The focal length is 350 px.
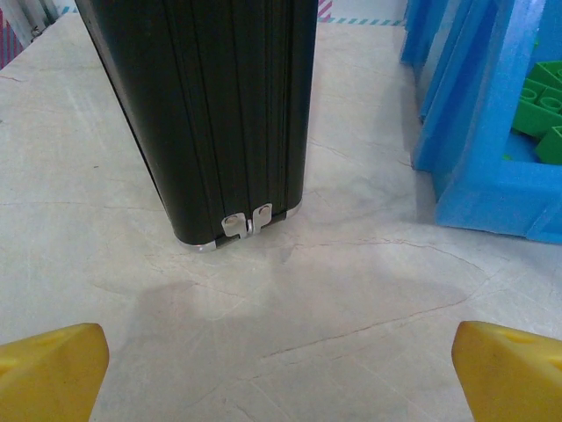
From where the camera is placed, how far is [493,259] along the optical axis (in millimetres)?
177

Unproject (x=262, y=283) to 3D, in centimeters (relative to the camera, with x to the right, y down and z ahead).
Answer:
(-0.6, 3.5, 16.8)

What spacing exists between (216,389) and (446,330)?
0.339 feet

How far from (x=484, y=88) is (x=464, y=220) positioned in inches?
2.35

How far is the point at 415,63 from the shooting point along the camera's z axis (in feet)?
0.96

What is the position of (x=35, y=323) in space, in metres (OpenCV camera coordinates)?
(-0.108, 0.050, 0.154)

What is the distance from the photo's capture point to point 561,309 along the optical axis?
6.27 inches

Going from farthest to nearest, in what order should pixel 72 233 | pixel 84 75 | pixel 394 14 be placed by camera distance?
pixel 394 14, pixel 84 75, pixel 72 233

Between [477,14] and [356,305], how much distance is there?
140mm

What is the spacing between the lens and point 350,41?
33.1 cm

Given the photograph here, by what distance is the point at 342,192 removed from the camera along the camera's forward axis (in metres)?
0.21

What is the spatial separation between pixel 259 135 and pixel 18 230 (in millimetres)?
152

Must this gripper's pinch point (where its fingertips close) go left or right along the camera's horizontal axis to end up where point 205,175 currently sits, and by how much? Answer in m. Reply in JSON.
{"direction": "left", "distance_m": 0.027}

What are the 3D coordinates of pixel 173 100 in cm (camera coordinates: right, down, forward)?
(-3.0, -3.3, 10.2)

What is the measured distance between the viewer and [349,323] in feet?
0.51

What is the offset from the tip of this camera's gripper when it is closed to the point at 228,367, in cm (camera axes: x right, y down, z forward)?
(-2.0, 3.0, 5.0)

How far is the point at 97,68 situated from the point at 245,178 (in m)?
0.24

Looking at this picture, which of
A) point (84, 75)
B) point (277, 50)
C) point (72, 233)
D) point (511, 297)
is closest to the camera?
point (277, 50)

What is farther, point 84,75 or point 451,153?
point 84,75

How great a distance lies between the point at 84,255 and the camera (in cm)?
17.7

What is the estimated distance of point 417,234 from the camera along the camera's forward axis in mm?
187

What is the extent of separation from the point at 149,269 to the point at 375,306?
0.11 m

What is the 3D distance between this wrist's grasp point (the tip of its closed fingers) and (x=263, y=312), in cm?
6.7

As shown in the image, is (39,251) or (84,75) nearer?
(39,251)

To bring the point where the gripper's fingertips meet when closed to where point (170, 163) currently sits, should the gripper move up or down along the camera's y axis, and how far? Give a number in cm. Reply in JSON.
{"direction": "up", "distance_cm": 5.2}

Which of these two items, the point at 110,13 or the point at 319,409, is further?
the point at 319,409

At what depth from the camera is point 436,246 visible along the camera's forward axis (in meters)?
0.18
